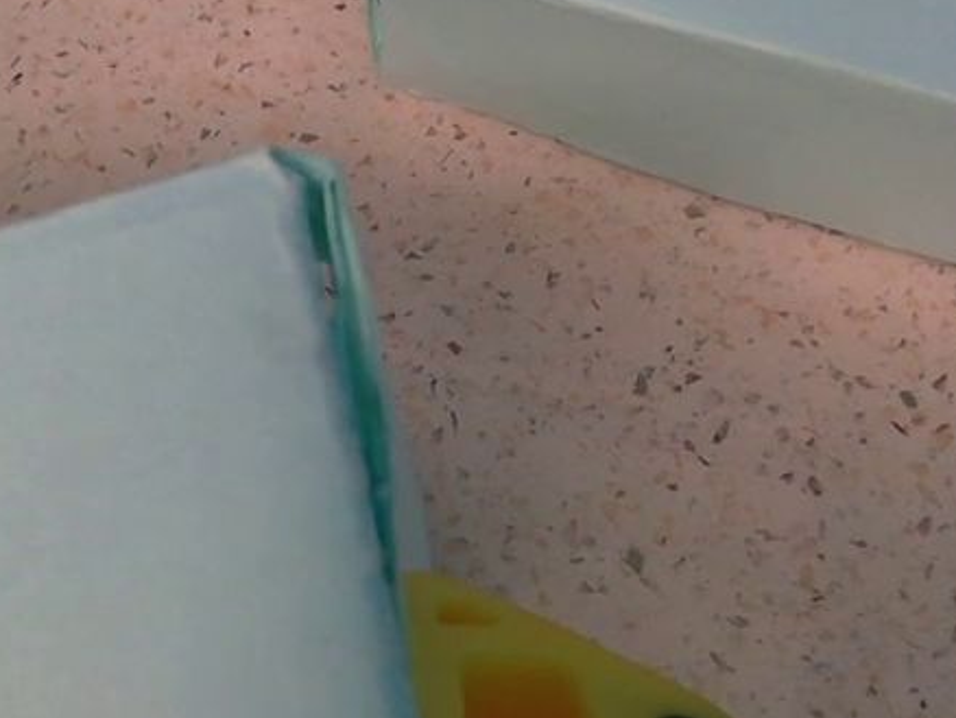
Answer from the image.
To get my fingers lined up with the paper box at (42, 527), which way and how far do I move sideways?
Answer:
Left by 27 millimeters
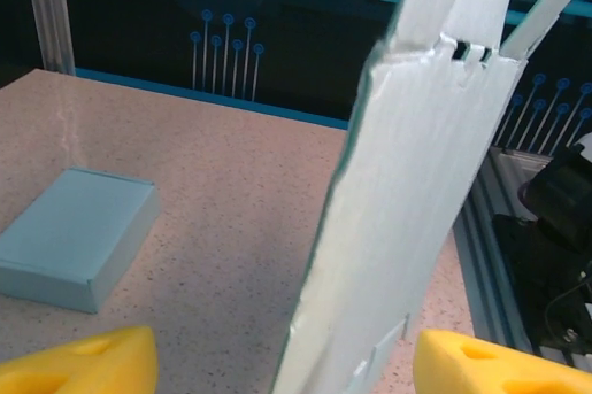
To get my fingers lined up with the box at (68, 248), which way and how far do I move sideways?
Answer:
Left by 196 millimeters
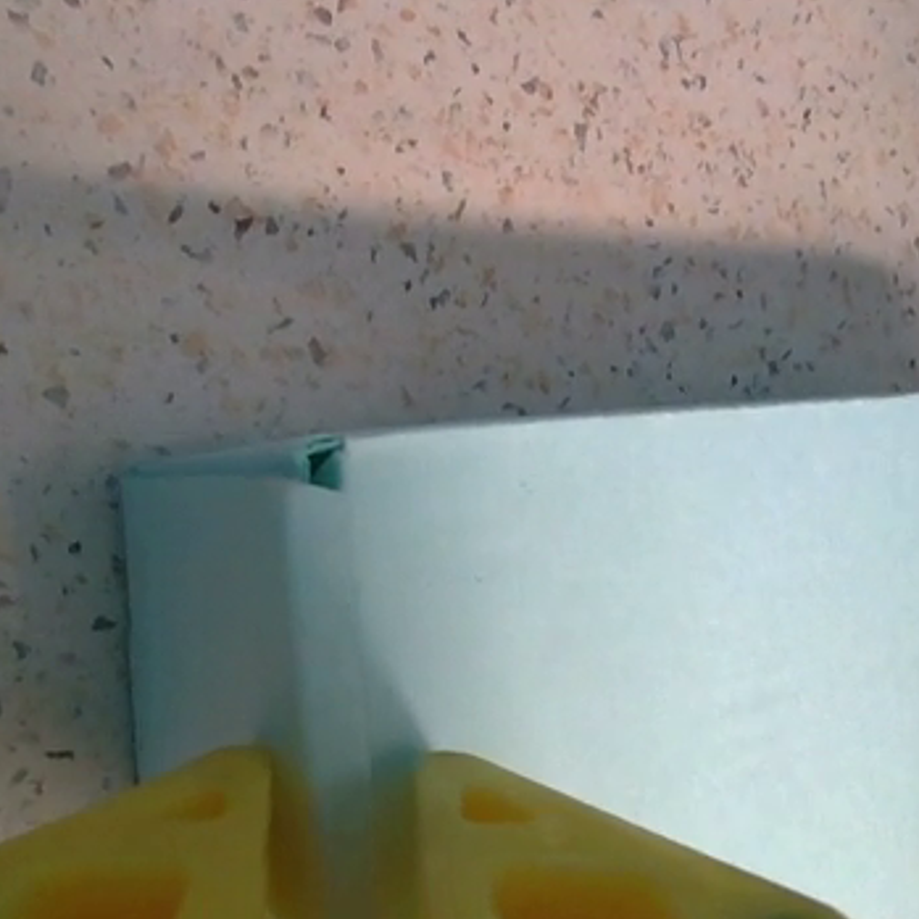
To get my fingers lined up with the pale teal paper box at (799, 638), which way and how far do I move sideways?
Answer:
Right by 55 millimeters
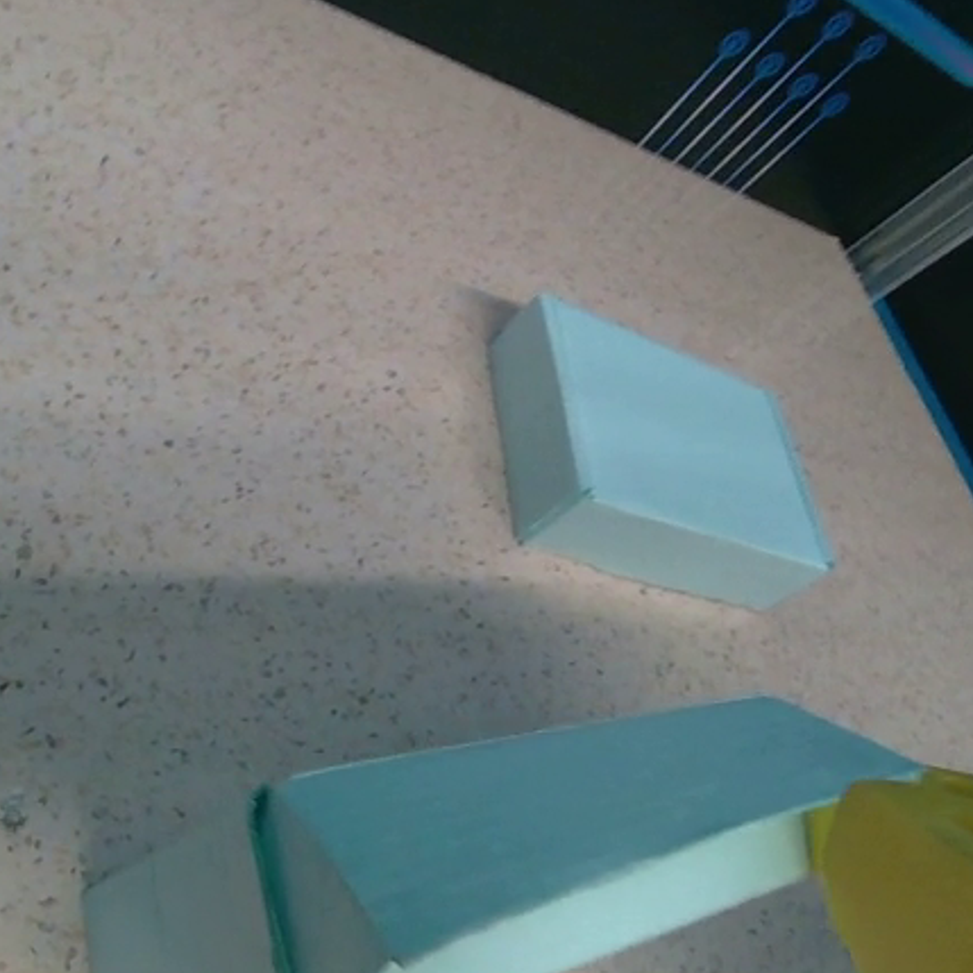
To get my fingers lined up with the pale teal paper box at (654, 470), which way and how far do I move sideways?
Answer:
Right by 106 millimeters
